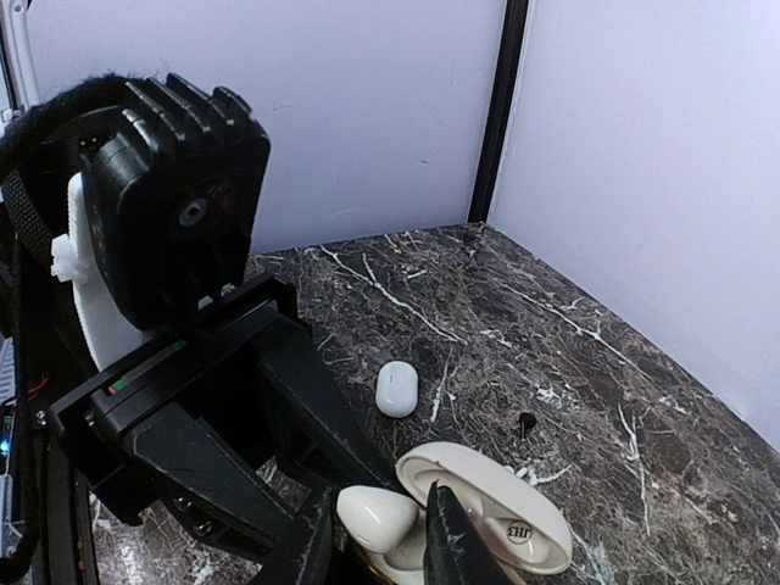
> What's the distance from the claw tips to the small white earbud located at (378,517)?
12 mm
